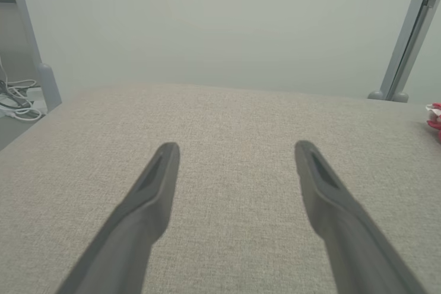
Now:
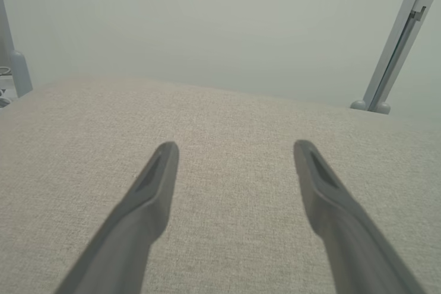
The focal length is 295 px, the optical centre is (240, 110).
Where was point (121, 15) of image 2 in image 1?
[141, 23]
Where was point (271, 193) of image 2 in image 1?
[298, 181]
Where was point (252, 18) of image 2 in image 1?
[266, 17]
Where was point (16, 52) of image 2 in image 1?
[43, 65]
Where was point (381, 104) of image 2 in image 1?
[399, 94]
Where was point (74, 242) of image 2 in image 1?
hidden
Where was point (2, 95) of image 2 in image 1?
[31, 106]
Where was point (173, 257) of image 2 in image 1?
[215, 239]
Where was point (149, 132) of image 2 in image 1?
[181, 131]
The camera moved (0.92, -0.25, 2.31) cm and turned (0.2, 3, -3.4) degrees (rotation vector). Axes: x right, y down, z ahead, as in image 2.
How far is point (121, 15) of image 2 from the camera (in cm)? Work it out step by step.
Match in image 1: (141, 23)
Lens distortion: small
Without the rotation = (141, 23) rotated by (-0.2, -3, 3.4) degrees = (129, 16)
Shift in x = 129 − 121 = 8 px, too small to triangulate
Estimated depth ≈ 70.7 cm
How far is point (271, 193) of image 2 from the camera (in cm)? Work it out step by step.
Match in image 1: (298, 181)
Lens distortion: small
Without the rotation = (298, 181) rotated by (-0.2, -3, 3.4) degrees = (278, 184)
Shift in y = 184 − 193 = -9 px, too small to triangulate
Estimated depth ≈ 26.1 cm
